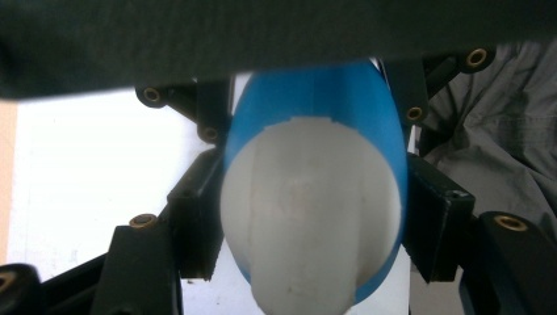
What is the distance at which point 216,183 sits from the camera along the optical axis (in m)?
0.083

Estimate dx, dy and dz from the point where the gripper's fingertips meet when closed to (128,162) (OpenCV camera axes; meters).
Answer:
(-0.200, -0.002, 0.245)

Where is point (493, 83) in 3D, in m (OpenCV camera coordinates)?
(0.316, -0.110, 0.417)

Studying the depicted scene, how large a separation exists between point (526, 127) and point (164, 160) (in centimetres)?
49.6

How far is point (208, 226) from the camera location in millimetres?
77

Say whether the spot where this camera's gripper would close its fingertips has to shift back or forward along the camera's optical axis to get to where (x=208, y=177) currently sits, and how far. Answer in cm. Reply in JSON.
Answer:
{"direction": "back", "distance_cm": 3.5}

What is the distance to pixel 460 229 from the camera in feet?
0.232

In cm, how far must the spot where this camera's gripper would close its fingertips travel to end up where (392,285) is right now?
27.9

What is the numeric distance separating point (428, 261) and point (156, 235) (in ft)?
0.230

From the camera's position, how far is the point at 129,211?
0.356m

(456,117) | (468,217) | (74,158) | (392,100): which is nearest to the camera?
(468,217)

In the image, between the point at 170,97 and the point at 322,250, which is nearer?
the point at 322,250

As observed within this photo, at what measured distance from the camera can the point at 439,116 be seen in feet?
1.583

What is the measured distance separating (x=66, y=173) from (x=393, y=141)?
0.422m

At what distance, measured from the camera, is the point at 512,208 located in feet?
1.239

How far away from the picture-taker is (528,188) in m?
0.376

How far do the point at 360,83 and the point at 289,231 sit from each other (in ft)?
0.158

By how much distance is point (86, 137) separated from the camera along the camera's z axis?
365mm

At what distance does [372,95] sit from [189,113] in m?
0.063

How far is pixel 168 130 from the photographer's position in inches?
13.98

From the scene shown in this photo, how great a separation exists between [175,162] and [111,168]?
86mm

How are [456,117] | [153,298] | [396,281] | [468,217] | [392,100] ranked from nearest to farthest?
[153,298]
[468,217]
[392,100]
[396,281]
[456,117]

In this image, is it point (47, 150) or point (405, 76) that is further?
point (47, 150)

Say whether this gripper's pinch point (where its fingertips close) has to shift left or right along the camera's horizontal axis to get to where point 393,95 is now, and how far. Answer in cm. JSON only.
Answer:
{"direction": "right", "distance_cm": 2.7}

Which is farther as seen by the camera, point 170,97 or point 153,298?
point 170,97

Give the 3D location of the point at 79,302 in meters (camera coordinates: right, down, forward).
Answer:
(-0.044, 0.032, 0.062)

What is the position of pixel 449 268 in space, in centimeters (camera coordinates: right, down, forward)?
(4.5, 2.9, 7.5)
